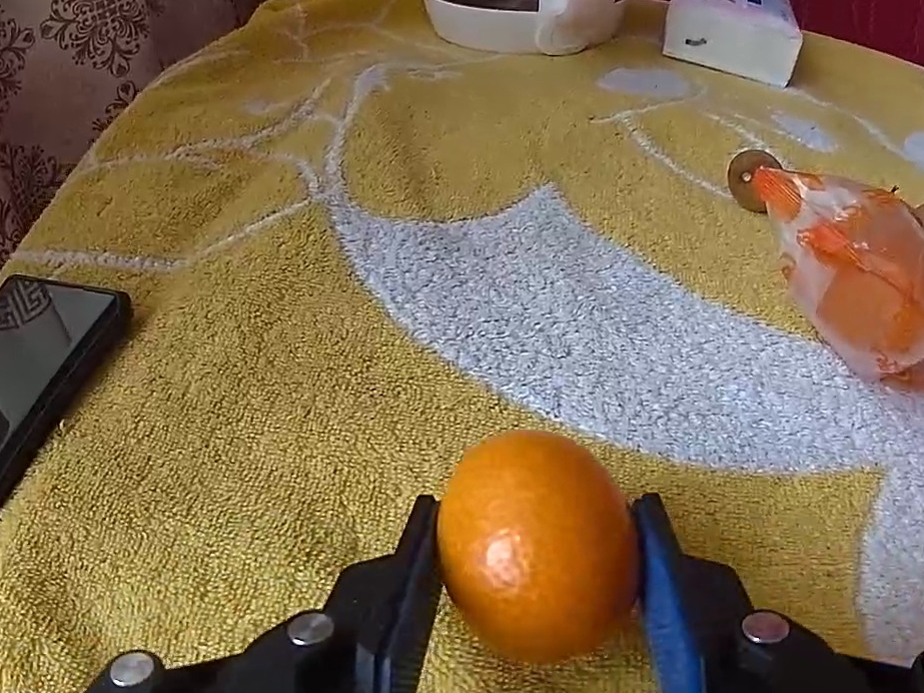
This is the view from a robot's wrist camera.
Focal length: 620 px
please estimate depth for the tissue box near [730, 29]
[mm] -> It's about 352mm away.
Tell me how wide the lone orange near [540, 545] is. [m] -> Close to 0.034m.
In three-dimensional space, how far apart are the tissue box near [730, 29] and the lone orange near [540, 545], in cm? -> 37.6cm
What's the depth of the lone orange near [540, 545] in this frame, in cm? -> That's 9.5cm.
